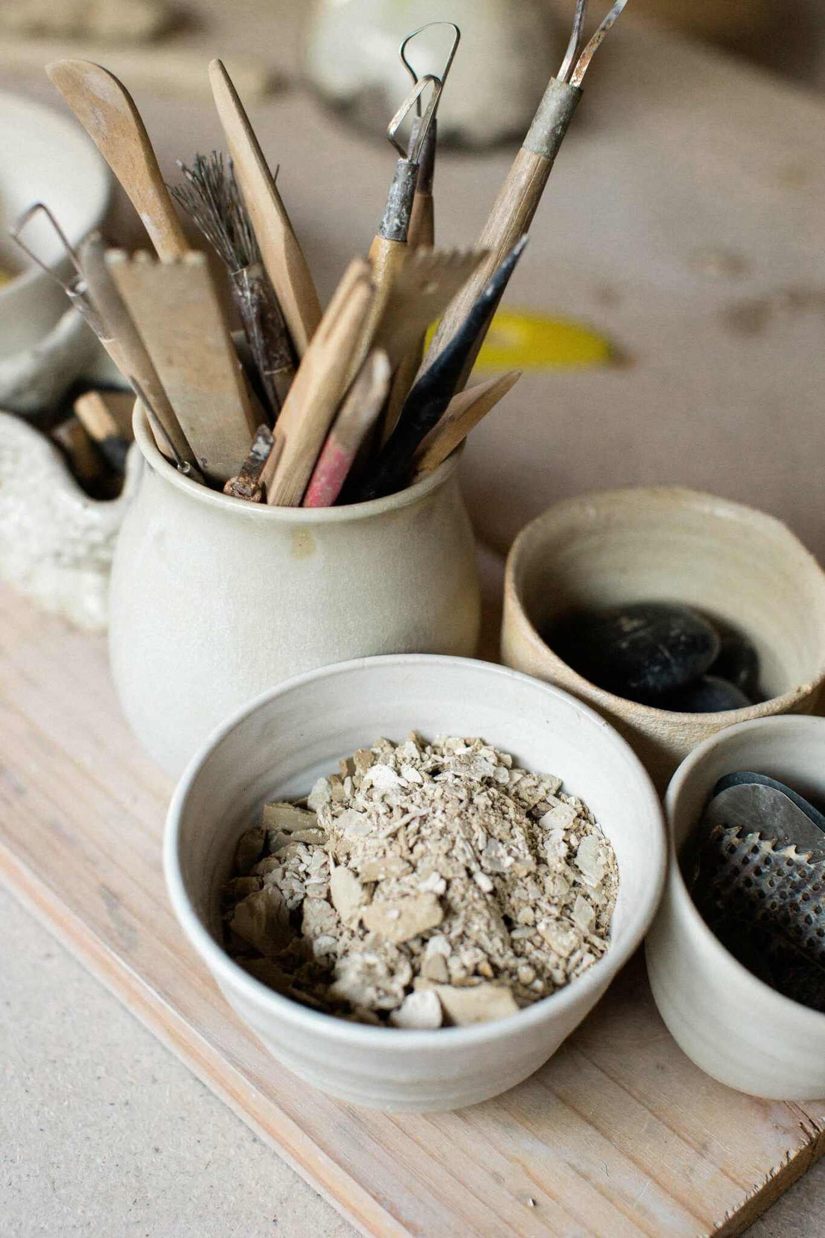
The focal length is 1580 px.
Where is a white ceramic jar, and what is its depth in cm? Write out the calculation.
Position in the image: (272, 592)
Edges: (109, 633), (472, 547)
Size in the image = sqrt((472 - 109)**2 + (633 - 547)**2) = 373 px
True size ~ 11.2 cm
Distance from the camera = focal length * true size / size in the image = 1580 * 11.2 / 373 = 47.4 cm
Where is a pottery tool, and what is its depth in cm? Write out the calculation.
Position in the image: (266, 214)
Edges: (214, 61), (308, 346)
Size in the image = sqrt((308 - 214)**2 + (346 - 61)**2) = 300 px
True size ~ 8.3 cm
Distance from the camera = focal length * true size / size in the image = 1580 * 8.3 / 300 = 43.7 cm
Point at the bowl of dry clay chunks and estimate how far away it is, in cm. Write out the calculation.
Position in the image: (413, 874)
Edges: (168, 885), (662, 859)
Size in the image = sqrt((662 - 168)**2 + (885 - 859)**2) = 495 px
True size ~ 13.8 cm
Distance from the camera = focal length * true size / size in the image = 1580 * 13.8 / 495 = 44.0 cm
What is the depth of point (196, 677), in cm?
48.2
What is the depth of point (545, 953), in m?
0.429
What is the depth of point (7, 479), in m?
0.577
